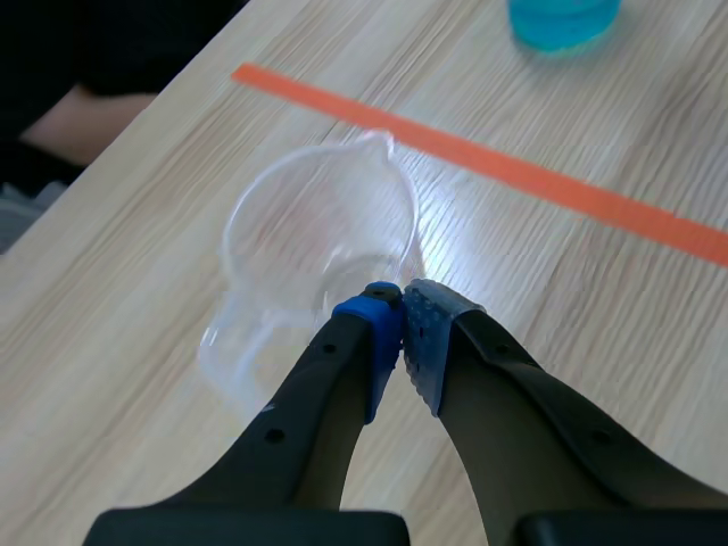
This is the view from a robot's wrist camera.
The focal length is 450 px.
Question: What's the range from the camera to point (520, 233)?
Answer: 27 centimeters

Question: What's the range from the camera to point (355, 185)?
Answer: 32 centimeters

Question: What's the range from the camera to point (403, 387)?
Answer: 25 centimeters

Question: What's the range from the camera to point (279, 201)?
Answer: 33 centimeters

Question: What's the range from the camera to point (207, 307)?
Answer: 30 centimeters

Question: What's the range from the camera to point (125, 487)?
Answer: 26 centimeters

